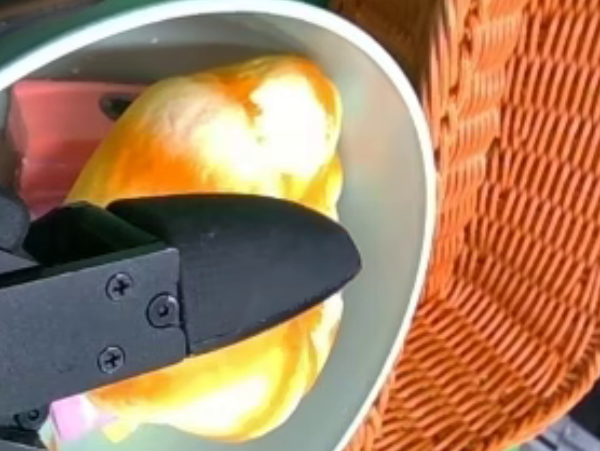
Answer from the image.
Which is the far one, the basket @ (575, 48) or the bowl @ (391, 143)? Answer: The basket.
Estimate how far from the lens the spot at pixel (592, 400) is. No need to be exact. Write numbers in words. Answer: One hundred six centimetres.
What is the distance between the camera and the spot at pixel (549, 52)? No need to be exact. Write numbers in words. Answer: Forty centimetres.
What's the range from the camera to the spot at pixel (493, 272)? No need to be exact. Write numbers in words. Answer: Forty-five centimetres.
